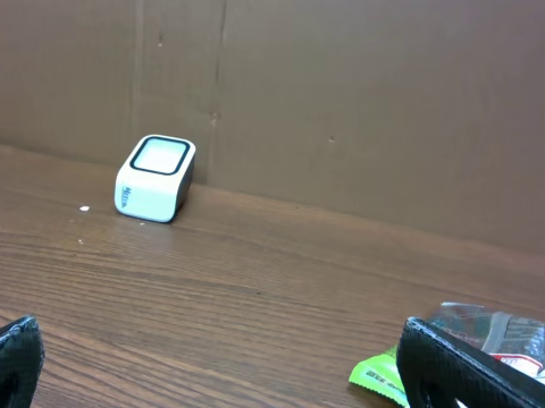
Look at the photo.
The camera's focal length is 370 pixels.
How far should I advance the hand so its fingertips are level with the packet at (522, 341) in centimeters? Tell me briefly.
Answer: 14.4 centimetres ahead.
Check the wrist cam and decide if the hand goes up or down to aim at the packet at (522, 341). Tell me briefly.
Answer: Down, as the camera sees it.
My fingers vs the packet at (522, 341): how far apart, left to right in centimeters? Tell me briefly.
Answer: Close to 23.7 centimetres right.
